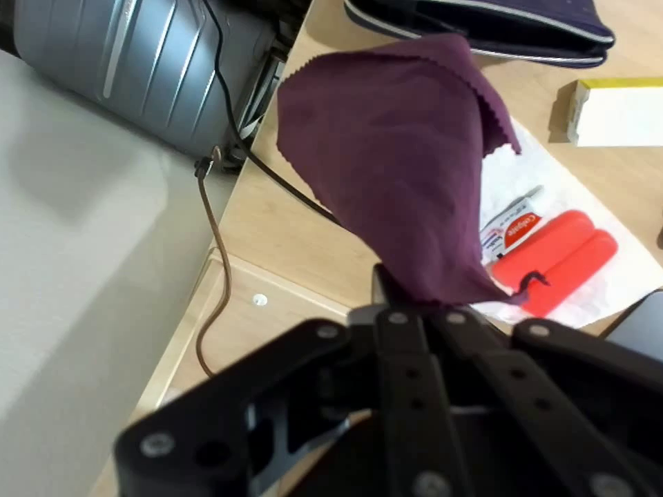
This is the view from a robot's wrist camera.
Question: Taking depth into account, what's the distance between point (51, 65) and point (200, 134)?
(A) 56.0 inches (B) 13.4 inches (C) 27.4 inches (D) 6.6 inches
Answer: (B)

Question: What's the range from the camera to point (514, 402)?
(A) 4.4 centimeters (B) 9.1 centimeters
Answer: (B)

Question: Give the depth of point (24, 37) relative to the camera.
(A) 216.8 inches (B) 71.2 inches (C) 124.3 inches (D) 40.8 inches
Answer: (D)

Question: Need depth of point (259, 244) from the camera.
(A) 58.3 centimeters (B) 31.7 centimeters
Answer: (A)

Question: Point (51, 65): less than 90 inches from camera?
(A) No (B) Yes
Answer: (B)

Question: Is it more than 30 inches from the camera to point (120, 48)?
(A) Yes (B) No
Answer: (A)

